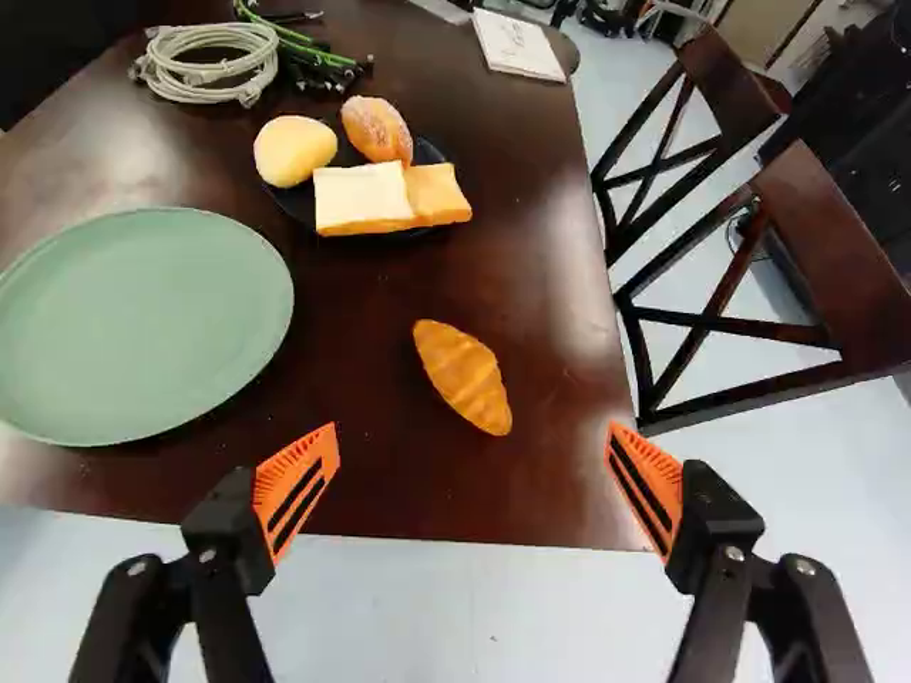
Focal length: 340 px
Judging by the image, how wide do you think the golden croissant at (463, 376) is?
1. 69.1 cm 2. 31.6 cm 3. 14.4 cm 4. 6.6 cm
4

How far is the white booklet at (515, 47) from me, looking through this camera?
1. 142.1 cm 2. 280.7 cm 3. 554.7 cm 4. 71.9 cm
4

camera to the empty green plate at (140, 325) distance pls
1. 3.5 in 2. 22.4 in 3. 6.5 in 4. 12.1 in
4

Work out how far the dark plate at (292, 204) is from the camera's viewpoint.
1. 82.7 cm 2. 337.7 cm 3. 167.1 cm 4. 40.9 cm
4

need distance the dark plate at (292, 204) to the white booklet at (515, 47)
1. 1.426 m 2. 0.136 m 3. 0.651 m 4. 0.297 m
3

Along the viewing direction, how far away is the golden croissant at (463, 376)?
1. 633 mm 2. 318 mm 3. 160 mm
2

